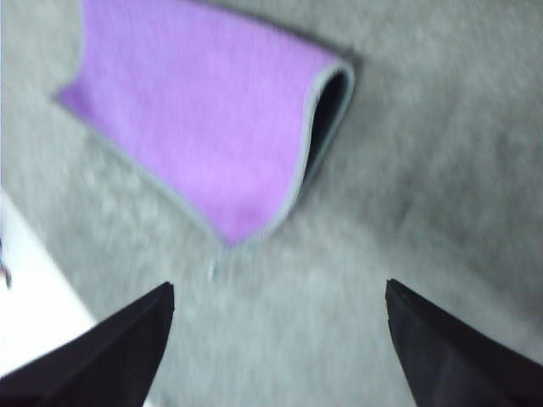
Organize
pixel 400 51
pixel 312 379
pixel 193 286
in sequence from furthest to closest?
pixel 193 286 → pixel 312 379 → pixel 400 51

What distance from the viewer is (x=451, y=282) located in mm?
157

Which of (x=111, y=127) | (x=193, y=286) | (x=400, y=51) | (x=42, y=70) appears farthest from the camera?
(x=42, y=70)

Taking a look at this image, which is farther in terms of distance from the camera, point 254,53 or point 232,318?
point 232,318

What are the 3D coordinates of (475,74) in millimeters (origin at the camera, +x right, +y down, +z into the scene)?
(78, -51, 154)

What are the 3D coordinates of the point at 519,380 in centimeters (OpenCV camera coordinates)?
(4.4, 3.3, 7.1)

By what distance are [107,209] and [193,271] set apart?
4.42 inches

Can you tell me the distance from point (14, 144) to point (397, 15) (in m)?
0.432

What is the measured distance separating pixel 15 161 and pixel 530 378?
497mm

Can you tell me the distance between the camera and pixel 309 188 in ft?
0.660

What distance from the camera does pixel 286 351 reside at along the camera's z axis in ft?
0.670

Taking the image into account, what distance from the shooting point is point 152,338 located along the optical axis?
0.106m

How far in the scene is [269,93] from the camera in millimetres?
198

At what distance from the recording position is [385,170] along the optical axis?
0.574 ft

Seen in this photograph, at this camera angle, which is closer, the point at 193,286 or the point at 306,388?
the point at 306,388

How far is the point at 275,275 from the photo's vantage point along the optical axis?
0.692 feet

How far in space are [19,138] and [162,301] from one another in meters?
0.411

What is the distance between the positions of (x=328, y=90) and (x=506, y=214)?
0.319 ft

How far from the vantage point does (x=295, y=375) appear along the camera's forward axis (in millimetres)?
200

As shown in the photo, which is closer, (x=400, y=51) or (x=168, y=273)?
(x=400, y=51)

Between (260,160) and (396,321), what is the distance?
11.9 centimetres

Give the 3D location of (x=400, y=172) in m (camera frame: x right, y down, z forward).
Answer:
(0.054, -0.013, 0.171)

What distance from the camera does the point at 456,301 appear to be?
15.5cm
